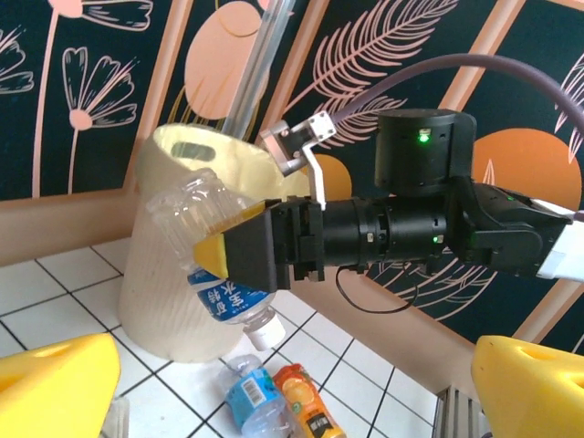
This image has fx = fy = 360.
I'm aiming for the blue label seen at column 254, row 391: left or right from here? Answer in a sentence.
Horizontally, the blue label seen at column 254, row 391 is offset from the gripper to the left.
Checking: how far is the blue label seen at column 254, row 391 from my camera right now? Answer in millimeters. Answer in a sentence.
From the lens, the blue label seen at column 254, row 391 is about 474 mm away.
